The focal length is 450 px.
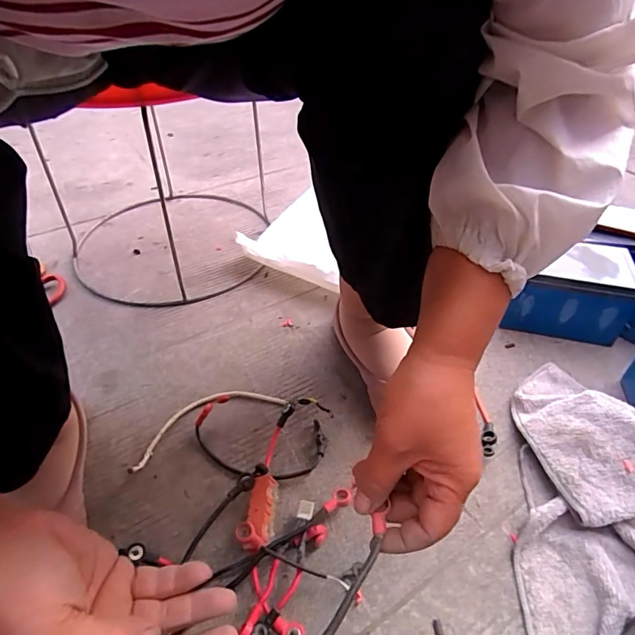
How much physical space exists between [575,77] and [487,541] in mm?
391

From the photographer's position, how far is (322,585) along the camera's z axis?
0.391 m

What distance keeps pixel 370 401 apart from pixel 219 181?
2.097 feet

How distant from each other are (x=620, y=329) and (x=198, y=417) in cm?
54.7

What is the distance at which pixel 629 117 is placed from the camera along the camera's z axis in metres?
0.279

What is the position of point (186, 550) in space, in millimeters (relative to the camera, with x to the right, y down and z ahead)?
(-120, 213, 409)

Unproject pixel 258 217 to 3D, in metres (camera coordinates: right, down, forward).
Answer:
(-0.111, -0.188, 0.844)

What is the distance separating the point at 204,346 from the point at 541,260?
1.461ft

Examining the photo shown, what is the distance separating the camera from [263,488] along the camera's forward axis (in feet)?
1.433

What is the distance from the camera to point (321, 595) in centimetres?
38.6

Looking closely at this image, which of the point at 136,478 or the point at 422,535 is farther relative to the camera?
the point at 136,478

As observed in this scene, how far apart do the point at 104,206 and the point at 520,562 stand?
869 mm

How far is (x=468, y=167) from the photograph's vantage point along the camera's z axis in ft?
0.879

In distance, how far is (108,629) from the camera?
0.709 ft

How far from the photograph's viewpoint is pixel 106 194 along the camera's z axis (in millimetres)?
898

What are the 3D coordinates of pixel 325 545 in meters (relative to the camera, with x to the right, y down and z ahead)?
(0.007, 0.212, 0.417)

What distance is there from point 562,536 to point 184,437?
0.392 meters

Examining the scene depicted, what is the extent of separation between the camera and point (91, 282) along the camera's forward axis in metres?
0.694

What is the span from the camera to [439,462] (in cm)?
27.3

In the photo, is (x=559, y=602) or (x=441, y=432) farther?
(x=559, y=602)

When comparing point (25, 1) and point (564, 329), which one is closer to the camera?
point (25, 1)

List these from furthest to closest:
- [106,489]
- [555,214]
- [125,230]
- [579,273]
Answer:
[125,230]
[579,273]
[106,489]
[555,214]

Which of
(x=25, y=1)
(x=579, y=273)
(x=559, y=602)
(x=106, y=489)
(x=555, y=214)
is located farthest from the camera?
(x=579, y=273)
